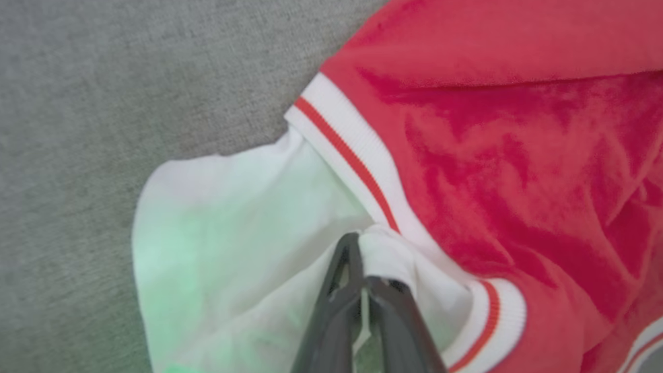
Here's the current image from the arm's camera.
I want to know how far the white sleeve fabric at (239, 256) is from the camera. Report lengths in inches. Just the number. 4.8
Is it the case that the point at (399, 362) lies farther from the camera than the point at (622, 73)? no
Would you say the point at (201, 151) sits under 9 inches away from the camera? yes
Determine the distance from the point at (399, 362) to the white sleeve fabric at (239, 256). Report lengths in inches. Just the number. 3.0
